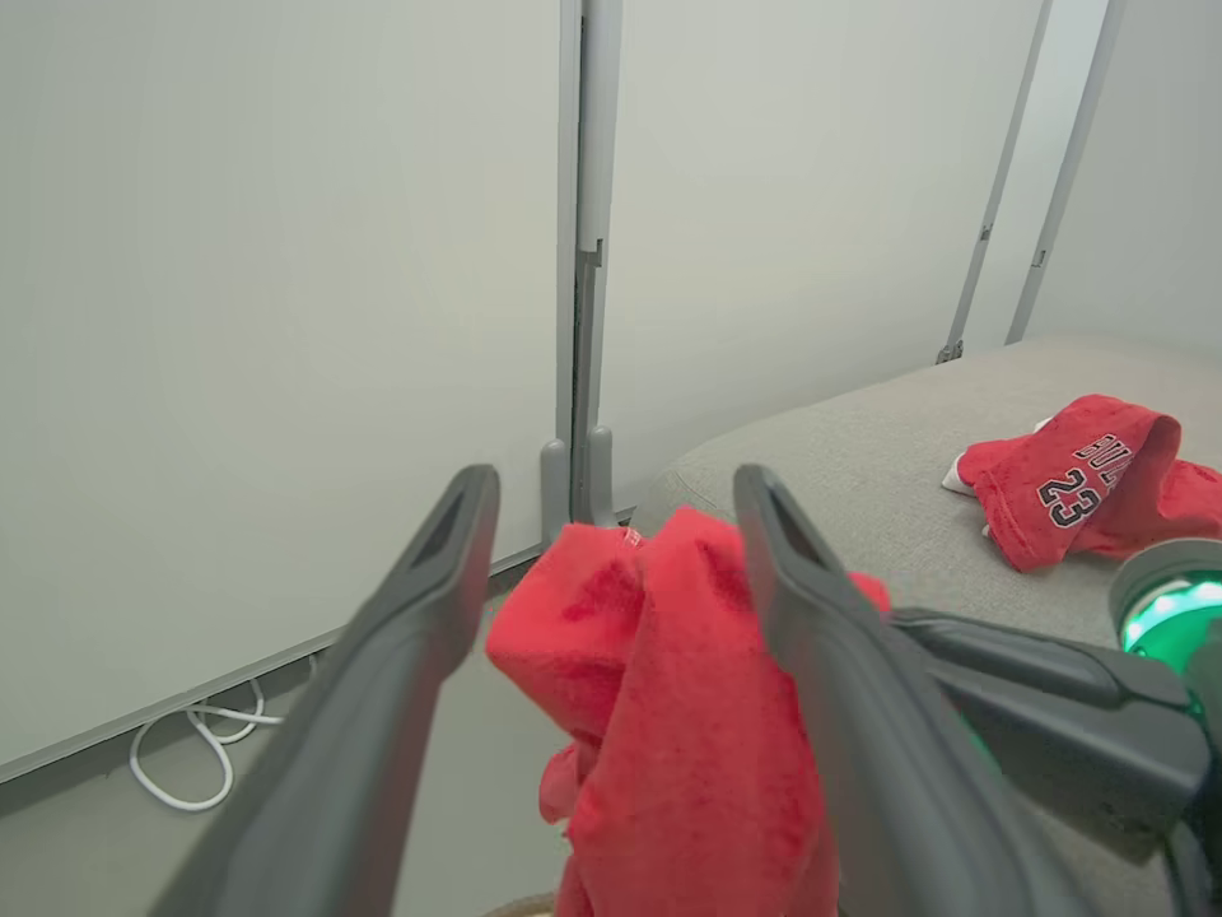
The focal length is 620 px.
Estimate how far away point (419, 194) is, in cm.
61.3
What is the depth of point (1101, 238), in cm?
124.1
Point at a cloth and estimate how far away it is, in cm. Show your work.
Pixel: (1085, 485)
Endpoints: (1090, 395), (1112, 556)
Size in the image = √((1112 - 1090)² + (556 - 395)²) = 162 px
Actual size ≈ 11.4 cm
Depth = focal length · actual size / size in the image = 620 · 11.4 / 162 = 43.6 cm
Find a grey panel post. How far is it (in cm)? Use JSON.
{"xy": [1101, 59], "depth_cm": 116.0}
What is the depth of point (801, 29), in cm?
83.4
